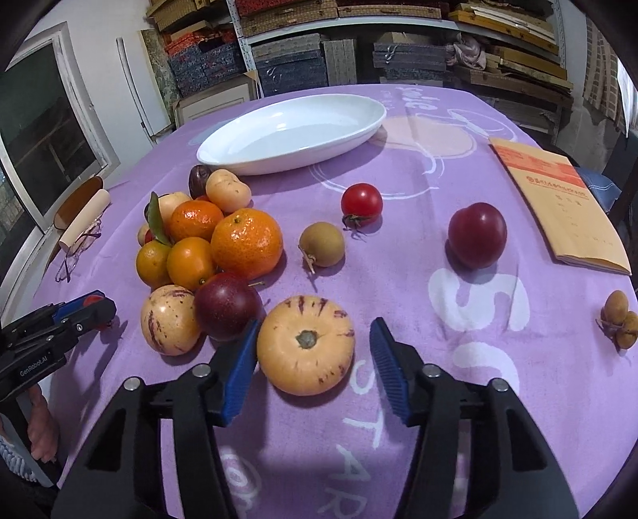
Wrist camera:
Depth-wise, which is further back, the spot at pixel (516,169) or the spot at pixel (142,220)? The spot at pixel (142,220) sits farther back.
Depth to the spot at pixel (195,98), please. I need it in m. Maybe 1.174 m.
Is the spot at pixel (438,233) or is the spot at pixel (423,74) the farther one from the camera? The spot at pixel (423,74) is the more distant one.
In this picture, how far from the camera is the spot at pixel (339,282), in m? The depth is 0.152 m.
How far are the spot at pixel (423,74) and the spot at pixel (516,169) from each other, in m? They're about 1.194 m apart.
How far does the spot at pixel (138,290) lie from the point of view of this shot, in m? Around 0.181 m.
